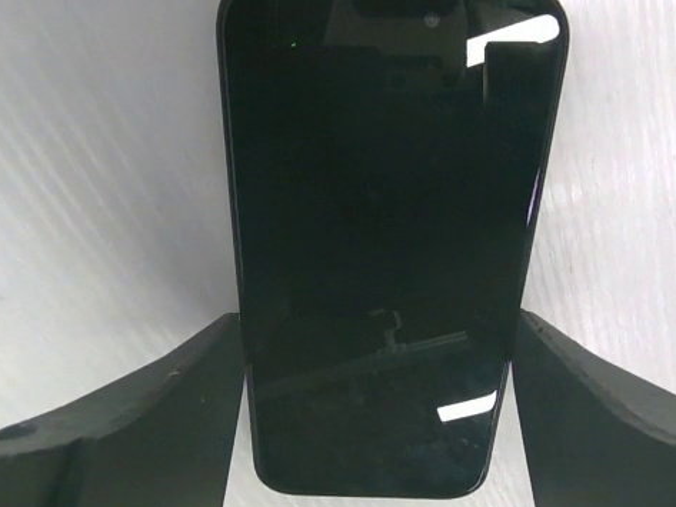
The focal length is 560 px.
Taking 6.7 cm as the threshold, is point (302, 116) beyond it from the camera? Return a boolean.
true
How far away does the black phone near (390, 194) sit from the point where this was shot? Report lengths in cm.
It's roughly 13 cm from the lens.
